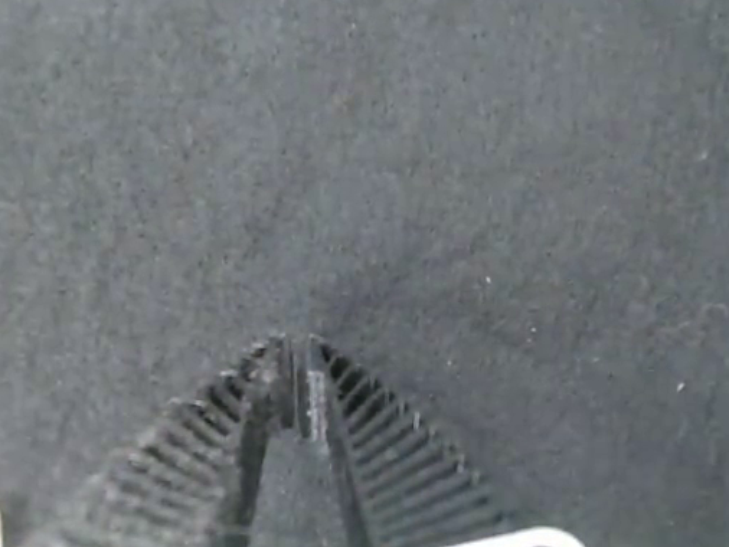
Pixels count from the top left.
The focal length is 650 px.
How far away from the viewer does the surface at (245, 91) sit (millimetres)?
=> Roughly 129 mm.
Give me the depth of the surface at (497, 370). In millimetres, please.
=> I'd say 139 mm.
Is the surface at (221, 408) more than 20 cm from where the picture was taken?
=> no
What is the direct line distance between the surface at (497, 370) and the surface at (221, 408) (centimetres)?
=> ~6.3 cm
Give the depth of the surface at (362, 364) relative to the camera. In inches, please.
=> I'd say 5.4 in.
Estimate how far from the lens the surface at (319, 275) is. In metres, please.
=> Around 0.134 m.
